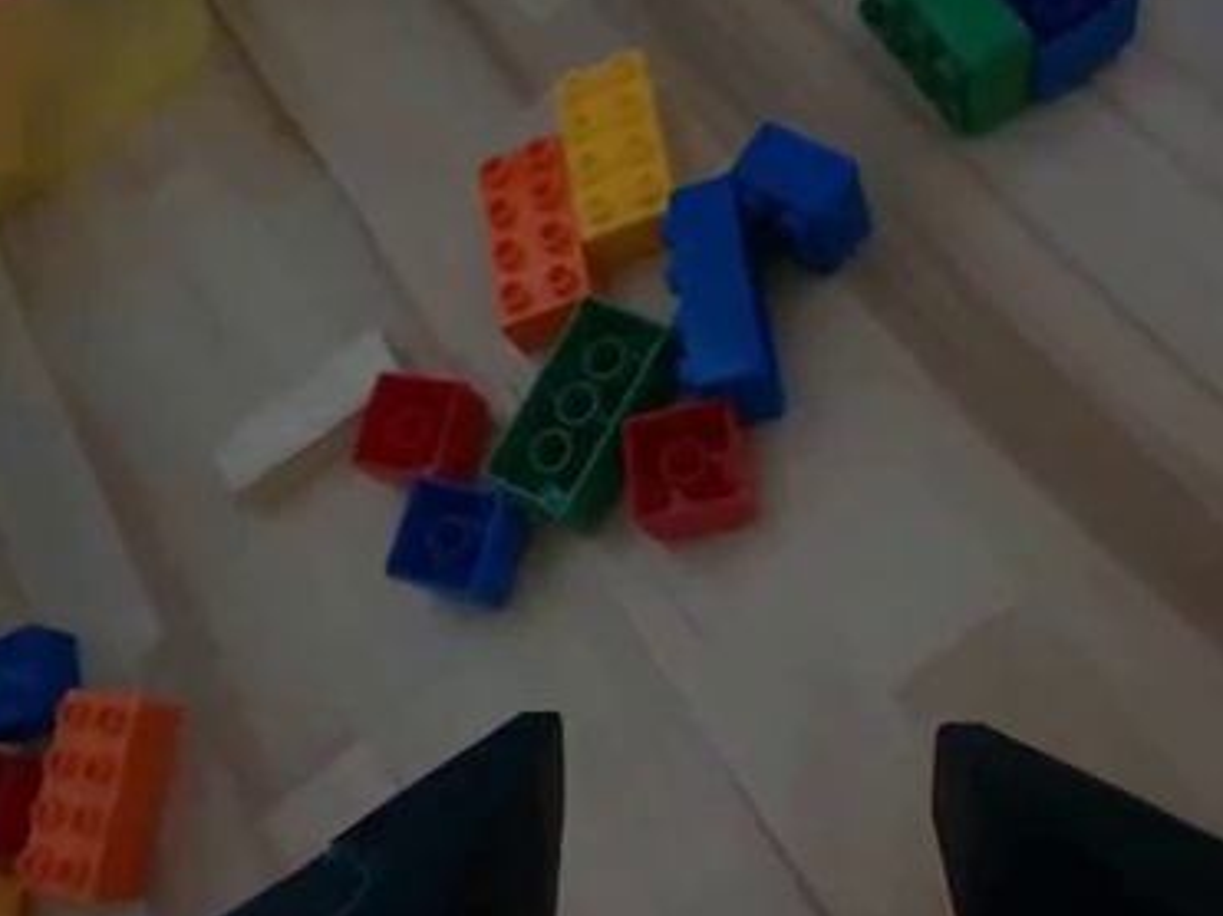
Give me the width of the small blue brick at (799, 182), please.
Approximately 3 cm.

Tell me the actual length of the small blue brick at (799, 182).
Approximately 4 cm.

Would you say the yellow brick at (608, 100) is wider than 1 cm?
Yes.

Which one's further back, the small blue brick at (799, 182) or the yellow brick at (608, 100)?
The yellow brick.

